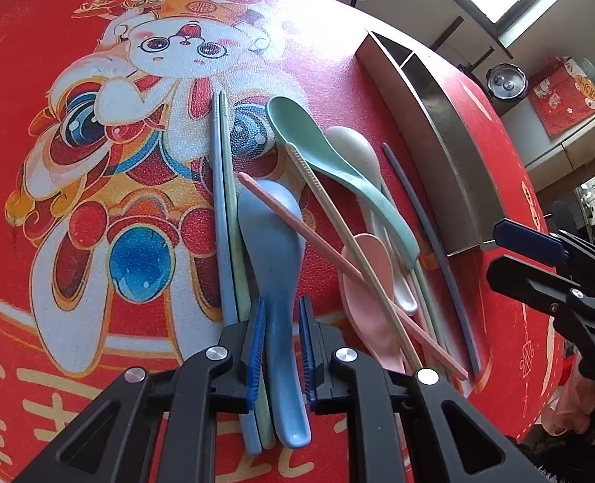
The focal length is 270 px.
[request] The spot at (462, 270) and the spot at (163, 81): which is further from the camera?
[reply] the spot at (462, 270)
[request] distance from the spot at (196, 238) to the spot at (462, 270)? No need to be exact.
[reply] 224 millimeters
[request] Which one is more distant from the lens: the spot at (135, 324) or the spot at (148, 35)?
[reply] the spot at (148, 35)
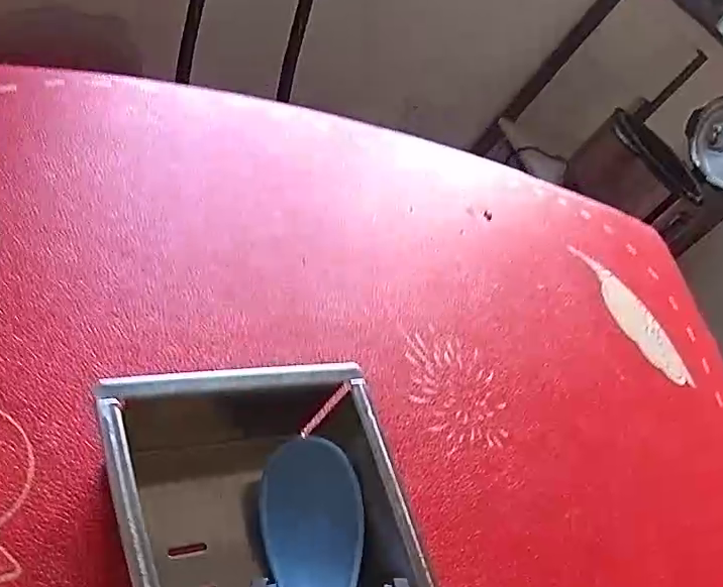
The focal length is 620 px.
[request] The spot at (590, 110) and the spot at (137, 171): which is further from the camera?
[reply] the spot at (590, 110)
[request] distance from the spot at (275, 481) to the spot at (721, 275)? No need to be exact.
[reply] 1798 millimeters
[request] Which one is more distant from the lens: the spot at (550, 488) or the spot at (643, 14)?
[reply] the spot at (643, 14)
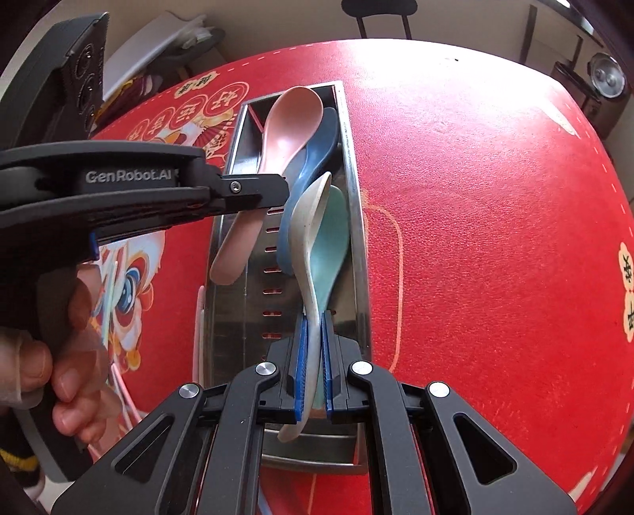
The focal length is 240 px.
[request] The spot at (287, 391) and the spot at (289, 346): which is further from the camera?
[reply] the spot at (289, 346)
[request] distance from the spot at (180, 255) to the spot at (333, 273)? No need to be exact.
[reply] 153 millimeters
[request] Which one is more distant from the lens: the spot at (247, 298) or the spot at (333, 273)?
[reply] the spot at (247, 298)
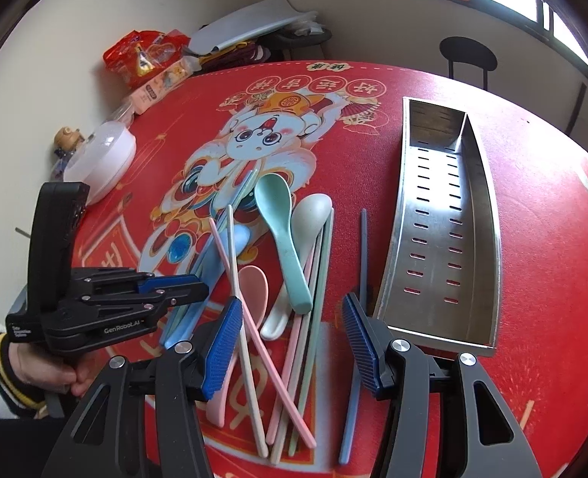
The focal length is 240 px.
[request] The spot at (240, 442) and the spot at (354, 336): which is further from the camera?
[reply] the spot at (240, 442)
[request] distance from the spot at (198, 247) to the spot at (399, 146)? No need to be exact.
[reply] 267 millimeters
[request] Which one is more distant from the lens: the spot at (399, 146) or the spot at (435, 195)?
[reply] the spot at (399, 146)
